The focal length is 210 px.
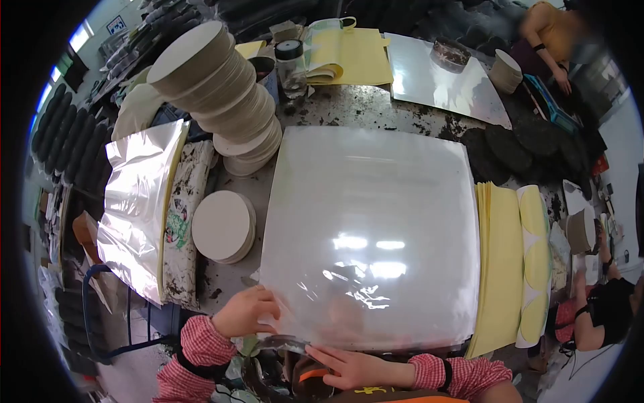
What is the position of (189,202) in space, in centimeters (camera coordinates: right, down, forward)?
(-36.2, -1.9, 41.0)

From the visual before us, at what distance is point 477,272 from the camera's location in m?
0.40

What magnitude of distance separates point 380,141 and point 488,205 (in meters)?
0.34

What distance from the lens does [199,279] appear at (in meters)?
0.42

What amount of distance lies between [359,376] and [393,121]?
0.61 metres

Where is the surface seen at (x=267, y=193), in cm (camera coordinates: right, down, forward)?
(-16.4, -4.0, 46.9)

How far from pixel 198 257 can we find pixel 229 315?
23.9 cm

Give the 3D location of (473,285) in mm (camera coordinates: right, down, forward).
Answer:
(327, 181, 398)

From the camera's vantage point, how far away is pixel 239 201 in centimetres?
39.2

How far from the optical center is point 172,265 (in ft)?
1.22

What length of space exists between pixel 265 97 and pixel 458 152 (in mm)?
499

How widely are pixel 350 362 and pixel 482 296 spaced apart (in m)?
0.37

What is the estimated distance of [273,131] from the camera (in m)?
0.45

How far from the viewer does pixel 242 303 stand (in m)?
0.30

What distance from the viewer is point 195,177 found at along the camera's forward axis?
0.42 metres

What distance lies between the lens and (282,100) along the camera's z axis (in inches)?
22.15

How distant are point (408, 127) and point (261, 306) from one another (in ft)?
1.87

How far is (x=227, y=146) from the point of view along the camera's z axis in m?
0.40
